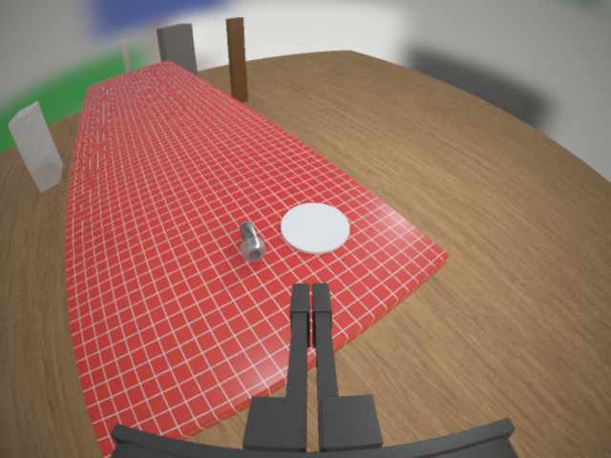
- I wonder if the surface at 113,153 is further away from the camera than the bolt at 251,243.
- yes
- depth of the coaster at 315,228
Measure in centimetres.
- 40.6 centimetres
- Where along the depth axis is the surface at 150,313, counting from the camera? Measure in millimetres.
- 303 millimetres
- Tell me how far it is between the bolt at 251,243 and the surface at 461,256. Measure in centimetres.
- 139.5 centimetres
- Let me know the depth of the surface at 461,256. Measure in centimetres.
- 139.4 centimetres
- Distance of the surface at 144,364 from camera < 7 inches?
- no
